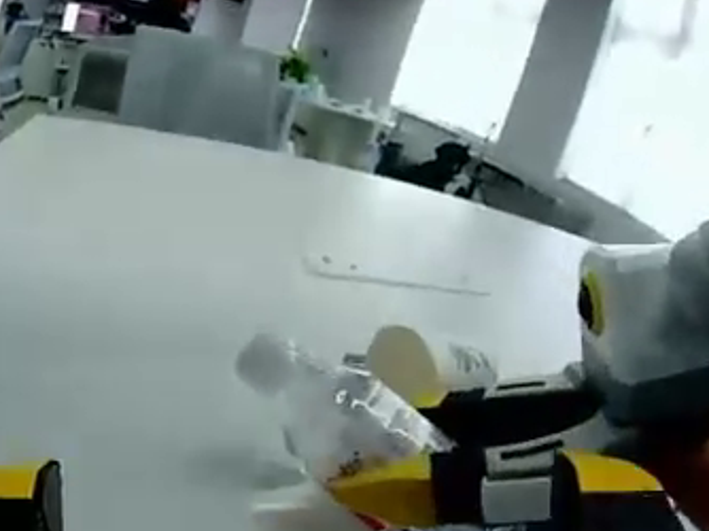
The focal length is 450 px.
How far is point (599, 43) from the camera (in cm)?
217.3
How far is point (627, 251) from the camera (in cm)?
14.0
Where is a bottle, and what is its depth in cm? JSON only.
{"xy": [344, 425], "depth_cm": 19.4}
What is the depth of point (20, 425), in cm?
20.9
